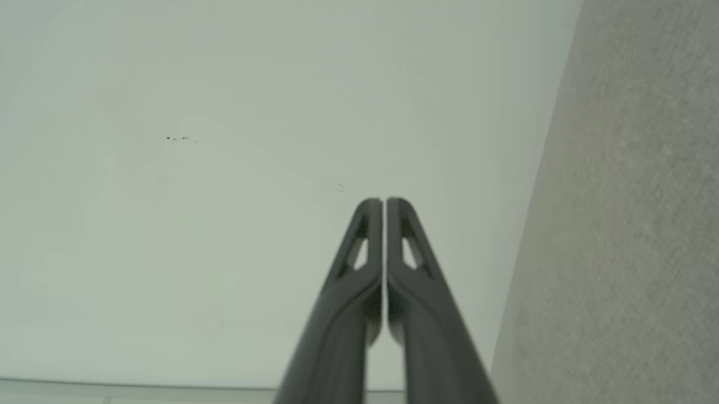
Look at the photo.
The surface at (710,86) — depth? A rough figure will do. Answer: 180mm
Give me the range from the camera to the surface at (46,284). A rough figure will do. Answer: 793mm
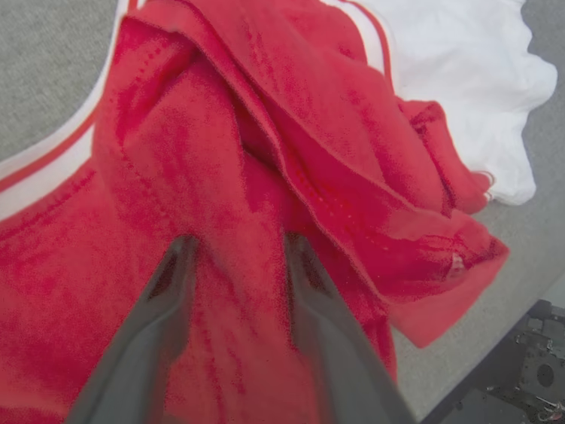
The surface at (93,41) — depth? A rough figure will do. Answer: 155mm
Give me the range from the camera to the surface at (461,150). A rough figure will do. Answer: 201mm
